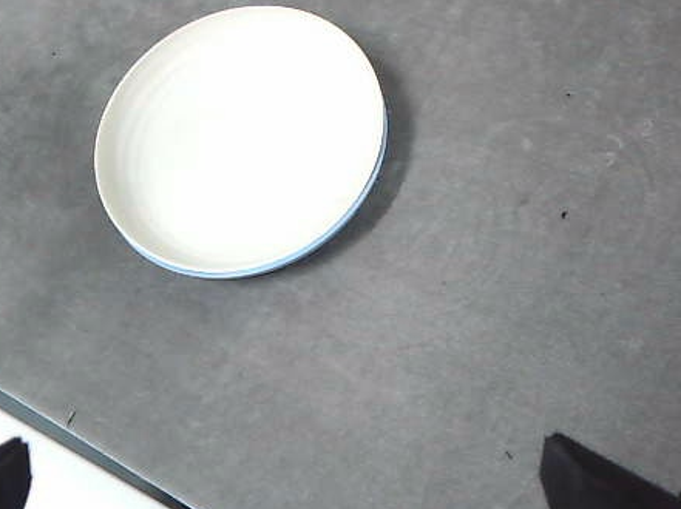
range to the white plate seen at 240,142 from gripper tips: 39 centimeters
